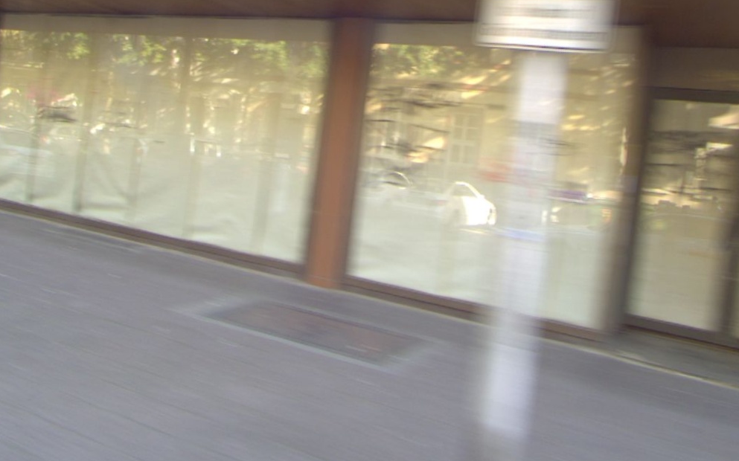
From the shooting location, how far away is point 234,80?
8.25m

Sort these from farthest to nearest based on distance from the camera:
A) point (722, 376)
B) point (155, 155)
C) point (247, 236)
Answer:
point (155, 155)
point (247, 236)
point (722, 376)

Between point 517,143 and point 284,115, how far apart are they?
2.57 metres

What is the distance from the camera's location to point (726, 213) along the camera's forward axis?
7.12 meters

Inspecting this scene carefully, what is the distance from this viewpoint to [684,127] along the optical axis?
286 inches

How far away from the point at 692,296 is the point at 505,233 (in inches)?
74.8

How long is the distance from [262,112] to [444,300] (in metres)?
2.86

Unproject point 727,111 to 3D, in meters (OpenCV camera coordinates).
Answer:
(3.31, -1.08, 7.10)

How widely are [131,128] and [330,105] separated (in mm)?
2895

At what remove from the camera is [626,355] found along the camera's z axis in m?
6.62

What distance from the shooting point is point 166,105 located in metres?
8.71

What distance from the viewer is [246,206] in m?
8.22

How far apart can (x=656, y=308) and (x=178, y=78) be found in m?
5.75

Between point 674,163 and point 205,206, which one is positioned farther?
point 205,206

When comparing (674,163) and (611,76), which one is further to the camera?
(674,163)

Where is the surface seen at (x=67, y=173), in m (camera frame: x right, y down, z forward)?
(-4.06, -0.73, 9.50)

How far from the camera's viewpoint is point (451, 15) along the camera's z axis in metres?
7.05

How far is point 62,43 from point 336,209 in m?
4.76

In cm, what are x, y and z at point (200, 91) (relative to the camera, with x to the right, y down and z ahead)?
(-201, -160, 850)

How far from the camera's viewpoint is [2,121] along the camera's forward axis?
10100mm

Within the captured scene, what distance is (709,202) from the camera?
23.7 ft

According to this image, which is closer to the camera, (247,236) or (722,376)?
(722,376)

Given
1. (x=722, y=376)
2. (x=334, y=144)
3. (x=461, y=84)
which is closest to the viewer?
(x=722, y=376)
